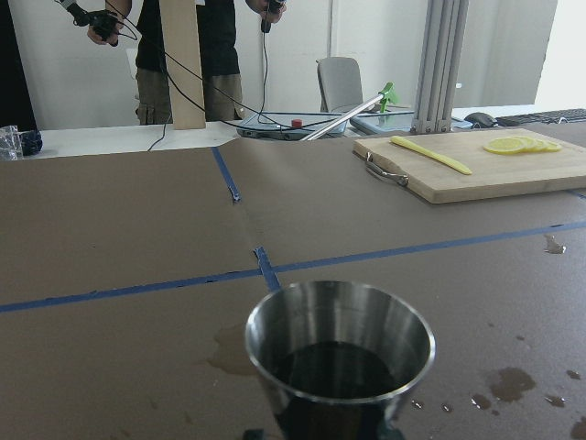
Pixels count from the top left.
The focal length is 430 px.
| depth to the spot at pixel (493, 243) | 0.404 m. |
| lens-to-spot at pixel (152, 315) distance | 0.304 m. |
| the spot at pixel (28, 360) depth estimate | 0.263 m. |
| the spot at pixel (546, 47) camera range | 2.243 m. |
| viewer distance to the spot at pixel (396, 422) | 0.224 m. |
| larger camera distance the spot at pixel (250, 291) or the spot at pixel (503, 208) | The spot at pixel (503, 208). |
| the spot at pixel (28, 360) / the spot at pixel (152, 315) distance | 0.078 m. |
